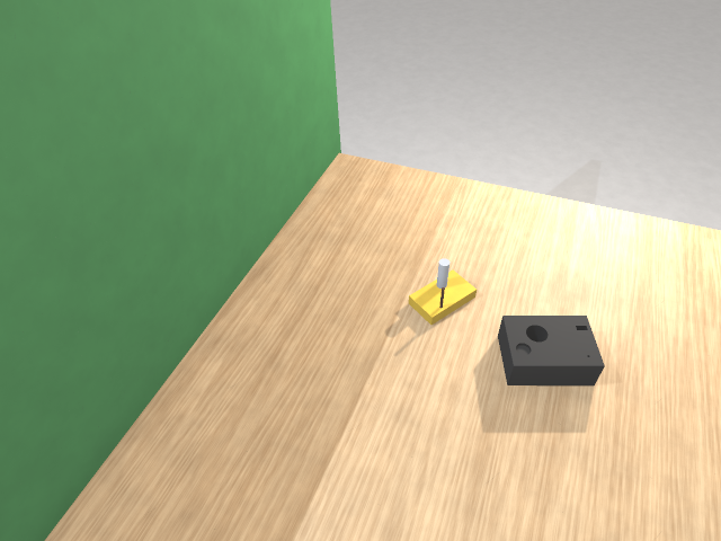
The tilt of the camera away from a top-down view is 44 deg.
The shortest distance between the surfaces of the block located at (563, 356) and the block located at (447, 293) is 8.5 centimetres.
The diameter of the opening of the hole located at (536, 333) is 3.3 centimetres.
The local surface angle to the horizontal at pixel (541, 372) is 90 deg.
